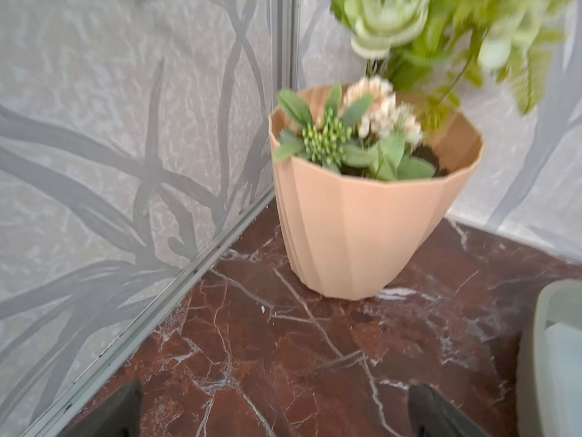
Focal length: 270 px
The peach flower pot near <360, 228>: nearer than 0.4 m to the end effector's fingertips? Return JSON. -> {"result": true}
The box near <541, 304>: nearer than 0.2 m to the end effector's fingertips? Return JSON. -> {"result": false}
